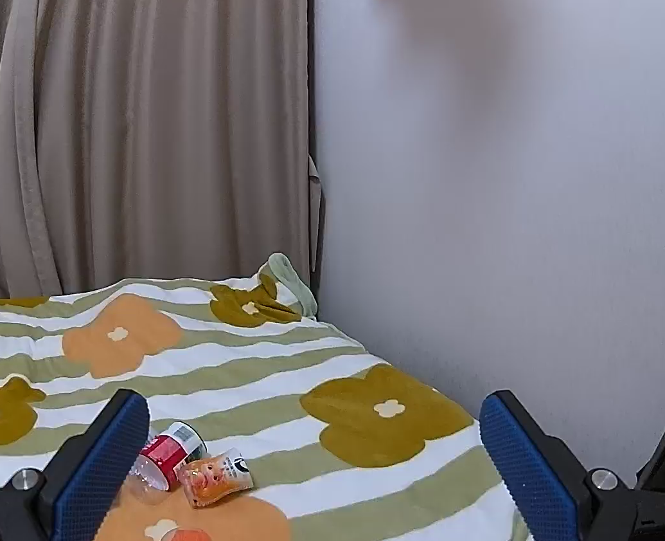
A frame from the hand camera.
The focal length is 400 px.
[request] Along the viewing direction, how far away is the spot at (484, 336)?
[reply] 833 mm
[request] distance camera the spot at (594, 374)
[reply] 608 mm
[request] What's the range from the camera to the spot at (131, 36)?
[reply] 895 mm
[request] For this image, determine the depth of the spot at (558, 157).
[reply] 622 mm
